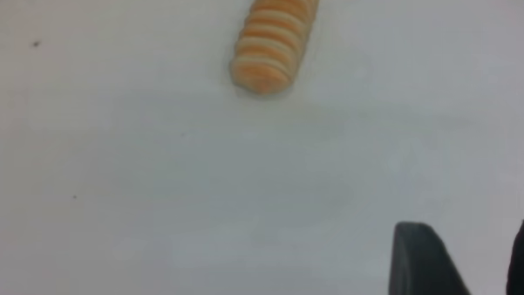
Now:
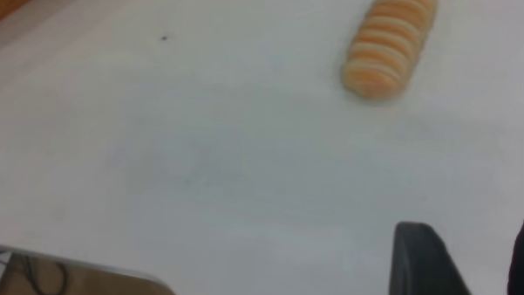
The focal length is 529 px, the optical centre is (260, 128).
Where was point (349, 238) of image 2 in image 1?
[250, 237]
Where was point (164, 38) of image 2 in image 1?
[35, 44]
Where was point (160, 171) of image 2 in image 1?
[42, 189]
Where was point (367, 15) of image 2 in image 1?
[252, 9]
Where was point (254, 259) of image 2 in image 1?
[153, 272]
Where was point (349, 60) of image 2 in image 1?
[237, 55]
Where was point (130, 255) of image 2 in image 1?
[13, 285]
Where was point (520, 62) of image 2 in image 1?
[399, 48]
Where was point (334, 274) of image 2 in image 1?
[238, 276]
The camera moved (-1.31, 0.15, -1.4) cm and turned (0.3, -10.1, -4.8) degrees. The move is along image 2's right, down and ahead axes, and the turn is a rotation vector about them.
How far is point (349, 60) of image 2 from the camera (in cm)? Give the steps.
Same point in image 1: (237, 55)
Lens distortion: small
Without the rotation = (237, 55) rotated by (-0.3, 10.1, 4.8) degrees = (337, 59)
Parallax in x = 337 - 349 = -12 px
Pixels from centre = 337 - 260 = 77 px
Depth = (focal length · move right - pixels from centre · move ahead) / parallax = (529 · (-1.31) - 77 · (-1.4)) / (-12) = (-692.99 - (-107.8)) / (-12) = -585.19 / (-12) = 48.8 cm
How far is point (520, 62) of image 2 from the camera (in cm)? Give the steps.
Same point in image 1: (399, 48)
Lens distortion: small
Without the rotation = (399, 48) rotated by (-0.3, 10.1, 4.8) degrees = (511, 62)
Parallax in x = 511 - 520 = -9 px, too small to triangulate
Depth by eye ≈ 51.5 cm
